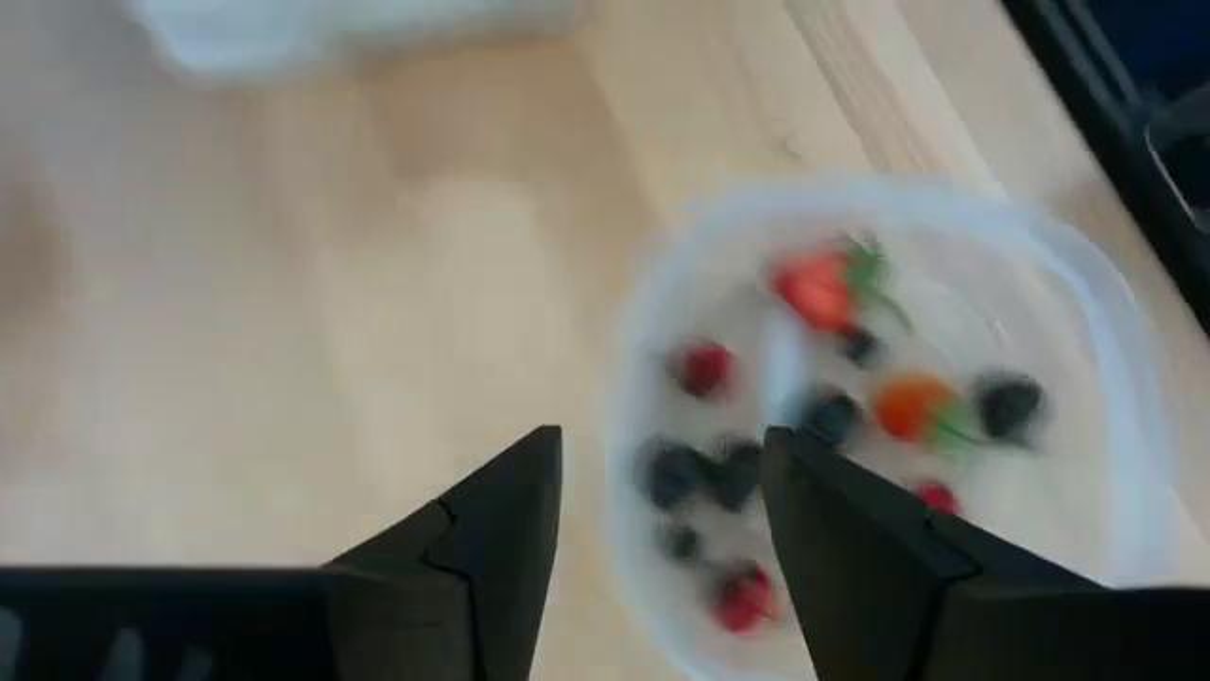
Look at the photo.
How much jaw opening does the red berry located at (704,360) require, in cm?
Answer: 2.3 cm.
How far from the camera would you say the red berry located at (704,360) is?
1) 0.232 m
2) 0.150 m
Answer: 1
